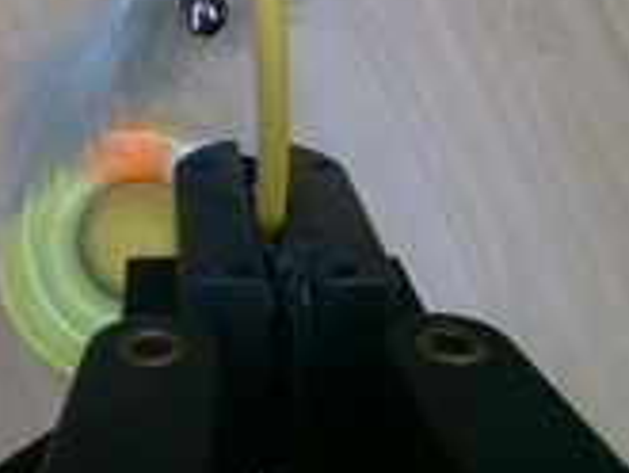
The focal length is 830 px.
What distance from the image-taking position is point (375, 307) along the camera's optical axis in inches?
3.30

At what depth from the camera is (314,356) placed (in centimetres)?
8.3

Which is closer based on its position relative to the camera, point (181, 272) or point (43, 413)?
point (181, 272)

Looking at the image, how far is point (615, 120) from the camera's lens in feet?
1.373

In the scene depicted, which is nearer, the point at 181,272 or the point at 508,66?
the point at 181,272

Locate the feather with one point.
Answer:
(85, 70)

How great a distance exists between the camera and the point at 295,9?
1.205 ft

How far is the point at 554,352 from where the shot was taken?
0.410 m

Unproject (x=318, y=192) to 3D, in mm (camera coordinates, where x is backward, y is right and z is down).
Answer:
(-104, 0, -6)

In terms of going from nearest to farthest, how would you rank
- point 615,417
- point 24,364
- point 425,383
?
point 425,383 → point 24,364 → point 615,417

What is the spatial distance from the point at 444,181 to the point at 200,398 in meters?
0.334

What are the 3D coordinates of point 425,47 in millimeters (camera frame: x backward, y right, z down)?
(-387, 50, -87)

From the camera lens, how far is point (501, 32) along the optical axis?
0.399 metres

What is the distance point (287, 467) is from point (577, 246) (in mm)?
349

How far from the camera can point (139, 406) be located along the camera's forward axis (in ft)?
0.215

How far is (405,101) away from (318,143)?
0.046 meters

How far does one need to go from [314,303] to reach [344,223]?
0.58 inches

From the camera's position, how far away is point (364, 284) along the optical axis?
83 mm
